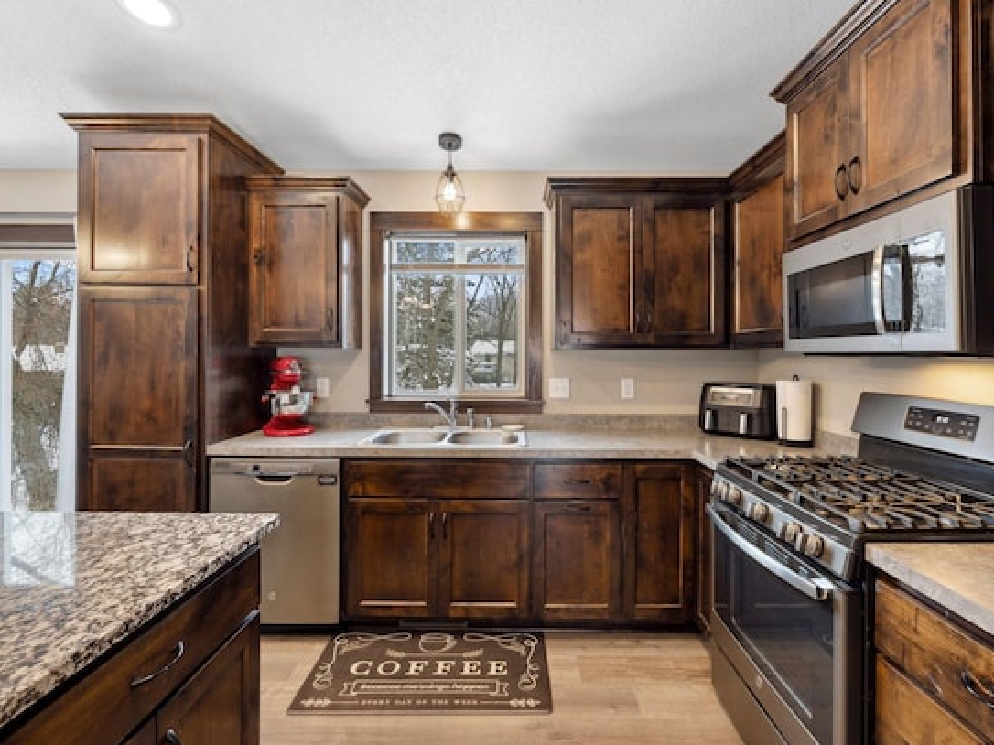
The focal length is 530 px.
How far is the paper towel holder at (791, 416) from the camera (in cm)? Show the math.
Endpoints: (794, 377), (794, 445)
Actual span ≈ 32.3 cm
Span in the image = 445 - 377 = 68 px
Distance from the camera = focal length * actual span / span in the image = 530 * 32.3 / 68 = 251.8 cm
